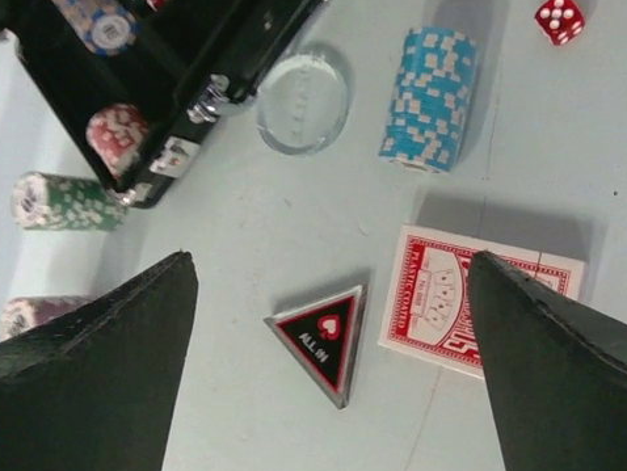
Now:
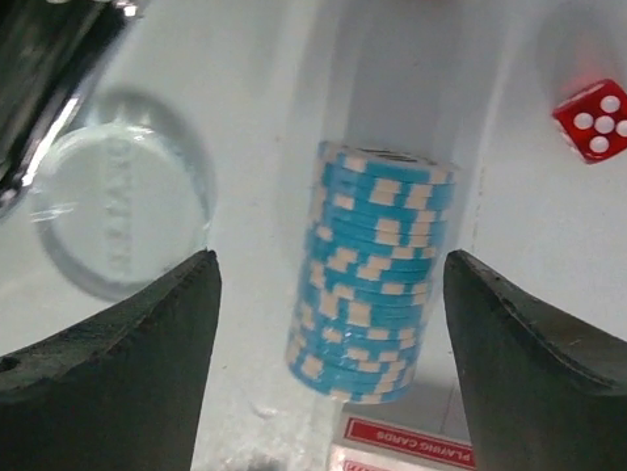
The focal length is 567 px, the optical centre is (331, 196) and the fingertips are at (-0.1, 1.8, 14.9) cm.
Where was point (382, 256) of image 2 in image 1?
[428, 73]
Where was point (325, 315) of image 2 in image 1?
[398, 111]
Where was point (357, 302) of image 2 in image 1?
[413, 99]
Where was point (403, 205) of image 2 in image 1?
[439, 47]
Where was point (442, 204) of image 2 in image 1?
[463, 52]
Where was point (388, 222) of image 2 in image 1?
[431, 56]
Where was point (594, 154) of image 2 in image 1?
[559, 38]
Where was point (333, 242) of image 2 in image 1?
[405, 72]
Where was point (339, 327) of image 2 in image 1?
[403, 116]
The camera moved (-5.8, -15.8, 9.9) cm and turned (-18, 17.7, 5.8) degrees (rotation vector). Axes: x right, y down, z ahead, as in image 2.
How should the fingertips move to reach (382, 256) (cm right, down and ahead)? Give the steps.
In image 1: (428, 73)
Lens distortion: small
Corrected for the turn = (428, 73) rotated by (18, -17.7, -5.8) degrees = (227, -137)
Shift in y = -137 − 256 = -393 px
Pixels from centre = -137 − 196 = -333 px
Depth = (focal length × move down − pixels from centre × move ahead) / shift = (567 × (-15.8) − (-333) × 9.9) / (-393) = (-8958.6 − (-3296.7)) / (-393) = -5661.9 / (-393) = 14.4 cm
Right of the camera = (x − centre x) × depth / focal length = (382 − 331) × 14.4 / 567 = 1.3 cm
Down from the camera = (y − centre y) × depth / focal length = (256 − 196) × 14.4 / 567 = 1.5 cm
Offset = (right, down, depth) − fingertips = (1.3, 1.5, 14.4) − (-0.1, 1.8, 14.9) = (1.4, -0.3, -0.5) cm
Between the fingers? yes
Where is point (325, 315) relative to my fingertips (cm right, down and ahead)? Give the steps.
In image 1: (398, 111)
Lens distortion: small
Corrected for the turn = (398, 111) rotated by (18, -17.7, -5.8) degrees = (197, -89)
Shift in y = -89 − 315 = -404 px
Pixels from centre = -89 − 196 = -285 px
Depth = (focal length × move down − pixels from centre × move ahead) / shift = (567 × (-15.8) − (-285) × 9.9) / (-404) = (-8958.6 − (-2821.5)) / (-404) = -6137.1 / (-404) = 15.2 cm
Right of the camera = (x − centre x) × depth / focal length = (325 − 331) × 15.2 / 567 = -0.2 cm
Down from the camera = (y − centre y) × depth / focal length = (315 − 196) × 15.2 / 567 = 3.2 cm
Offset = (right, down, depth) − fingertips = (-0.2, 3.2, 15.2) − (-0.1, 1.8, 14.9) = (-0.1, 1.4, 0.3) cm
Between the fingers? maybe
